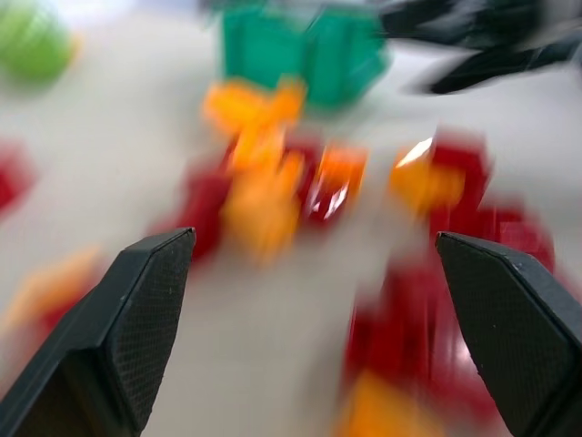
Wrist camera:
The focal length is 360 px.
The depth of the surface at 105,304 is 61mm.
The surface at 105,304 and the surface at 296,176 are 173mm apart.
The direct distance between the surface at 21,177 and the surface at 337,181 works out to 220mm.
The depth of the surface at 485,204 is 222mm.
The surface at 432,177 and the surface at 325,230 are 80mm apart.
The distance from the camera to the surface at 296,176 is 225mm.
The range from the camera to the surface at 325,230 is 223mm.
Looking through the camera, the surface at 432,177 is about 234mm away.
